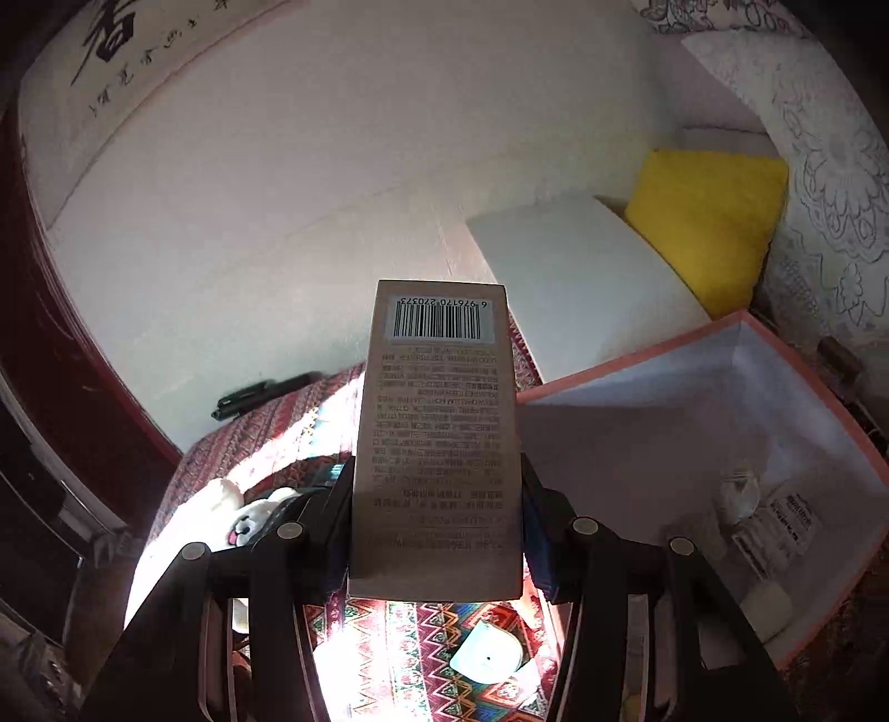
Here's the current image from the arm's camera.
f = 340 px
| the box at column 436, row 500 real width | 0.05 m. |
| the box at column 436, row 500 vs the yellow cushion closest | The box. |
